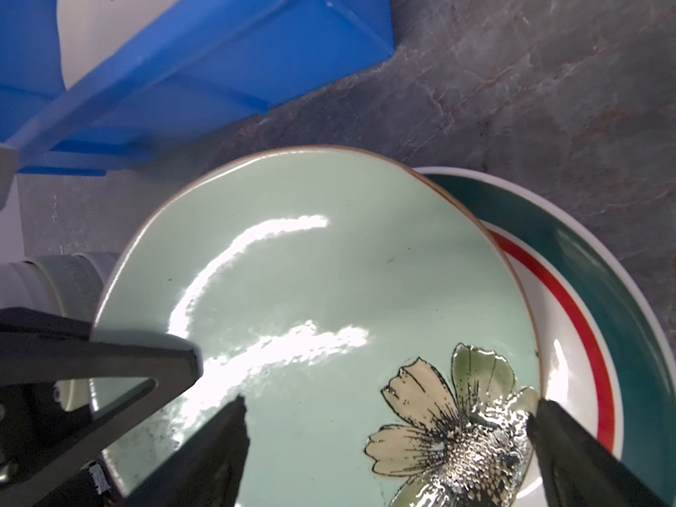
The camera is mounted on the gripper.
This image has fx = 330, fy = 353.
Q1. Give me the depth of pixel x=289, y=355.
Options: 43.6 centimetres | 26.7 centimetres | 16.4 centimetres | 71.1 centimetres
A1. 16.4 centimetres

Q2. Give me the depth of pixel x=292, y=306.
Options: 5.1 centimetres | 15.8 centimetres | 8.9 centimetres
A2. 15.8 centimetres

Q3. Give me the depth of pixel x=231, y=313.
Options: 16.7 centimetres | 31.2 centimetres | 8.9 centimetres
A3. 16.7 centimetres

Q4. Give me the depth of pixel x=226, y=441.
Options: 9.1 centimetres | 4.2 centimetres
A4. 9.1 centimetres

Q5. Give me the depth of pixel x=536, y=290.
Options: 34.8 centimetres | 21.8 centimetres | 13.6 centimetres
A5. 13.6 centimetres

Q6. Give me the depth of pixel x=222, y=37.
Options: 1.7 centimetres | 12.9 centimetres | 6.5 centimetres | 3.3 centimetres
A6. 12.9 centimetres

